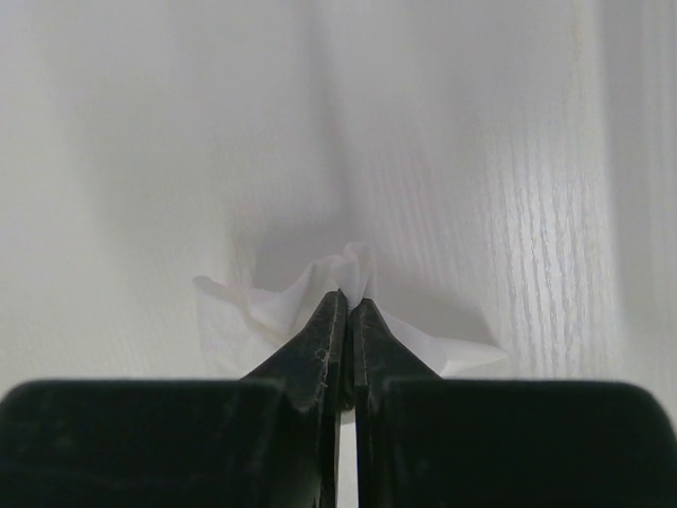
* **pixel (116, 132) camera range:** 8.7 in.
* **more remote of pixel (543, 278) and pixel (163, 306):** Pixel (163, 306).
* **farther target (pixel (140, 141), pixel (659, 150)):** Pixel (140, 141).
